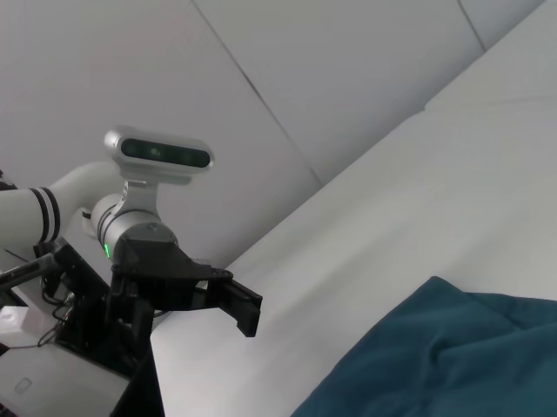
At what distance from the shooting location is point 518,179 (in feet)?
1.770

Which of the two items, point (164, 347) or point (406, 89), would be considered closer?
point (164, 347)

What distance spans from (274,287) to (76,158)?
39.8cm

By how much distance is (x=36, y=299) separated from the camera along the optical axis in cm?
170.8

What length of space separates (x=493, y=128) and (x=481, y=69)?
0.265 m

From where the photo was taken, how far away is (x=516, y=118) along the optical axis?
658mm

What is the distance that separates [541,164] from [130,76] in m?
0.617

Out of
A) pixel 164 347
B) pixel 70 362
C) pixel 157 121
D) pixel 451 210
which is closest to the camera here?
pixel 451 210

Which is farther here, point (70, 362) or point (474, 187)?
point (70, 362)

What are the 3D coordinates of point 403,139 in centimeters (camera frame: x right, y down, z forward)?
(19.3, -11.6, 85.2)

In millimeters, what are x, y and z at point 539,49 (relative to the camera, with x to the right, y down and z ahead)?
(383, -242, 798)

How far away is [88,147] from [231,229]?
0.898 ft

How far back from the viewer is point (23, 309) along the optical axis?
5.836 feet

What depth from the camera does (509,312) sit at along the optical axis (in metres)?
0.382

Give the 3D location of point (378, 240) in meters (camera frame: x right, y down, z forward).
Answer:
(0.111, 0.034, 0.618)

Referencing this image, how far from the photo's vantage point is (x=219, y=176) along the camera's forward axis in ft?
3.028

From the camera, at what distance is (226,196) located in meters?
0.931

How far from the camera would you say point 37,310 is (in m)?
1.745

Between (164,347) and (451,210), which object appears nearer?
(451,210)

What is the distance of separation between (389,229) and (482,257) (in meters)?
0.164

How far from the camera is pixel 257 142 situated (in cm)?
93.4

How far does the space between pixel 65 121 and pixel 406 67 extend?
59.0 centimetres

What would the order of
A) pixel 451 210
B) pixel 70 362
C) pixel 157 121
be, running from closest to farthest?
pixel 451 210 → pixel 157 121 → pixel 70 362
